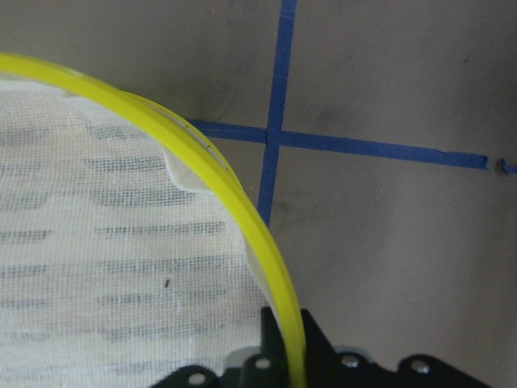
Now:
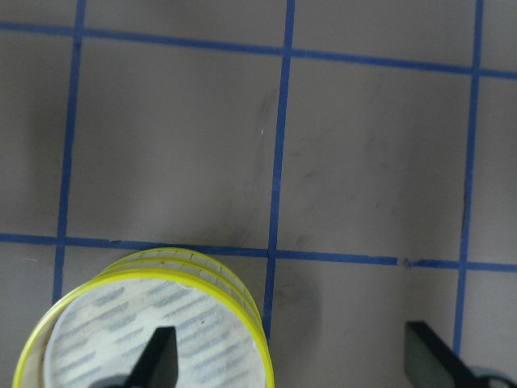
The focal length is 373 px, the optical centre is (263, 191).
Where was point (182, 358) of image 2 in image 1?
[85, 311]
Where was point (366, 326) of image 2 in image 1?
[422, 267]
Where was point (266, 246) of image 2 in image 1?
[264, 124]
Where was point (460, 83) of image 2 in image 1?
out of view
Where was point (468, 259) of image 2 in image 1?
out of view
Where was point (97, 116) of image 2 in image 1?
out of view
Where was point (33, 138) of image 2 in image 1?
out of view
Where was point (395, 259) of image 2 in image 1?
[484, 159]
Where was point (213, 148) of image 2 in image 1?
out of view
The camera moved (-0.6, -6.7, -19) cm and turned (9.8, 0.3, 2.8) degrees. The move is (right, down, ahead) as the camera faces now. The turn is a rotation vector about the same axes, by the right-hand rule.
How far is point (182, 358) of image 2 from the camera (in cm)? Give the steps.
Same point in image 1: (85, 311)
Lens distortion: small
With the camera's turn undone = (85, 311) rotated by (-9.8, -0.3, -2.8) degrees = (77, 396)
Disparity in x = 77 − 182 = -105 px
Pixels from centre = 77 − 263 = -186 px
Depth = (focal length × move right − pixels from centre × move ahead) ÷ disparity = (373 × (-0.6) − (-186) × (-19)) ÷ (-105) = (-223.8 − 3534) ÷ (-105) = -3757.8 ÷ (-105) = 35.8 cm
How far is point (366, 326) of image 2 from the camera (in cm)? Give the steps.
Same point in image 1: (422, 267)
Lens distortion: small
With the camera's turn undone = (422, 267) rotated by (-9.8, -0.3, -2.8) degrees = (433, 328)
Disparity in x = 433 − 366 = 67 px
Pixels from centre = 433 − 263 = 170 px
Depth = (focal length × move right − pixels from centre × move ahead) ÷ disparity = (373 × (-0.6) − 170 × (-19)) ÷ 67 = (-223.8 − (-3230)) ÷ 67 = 3006.2 ÷ 67 = 44.9 cm
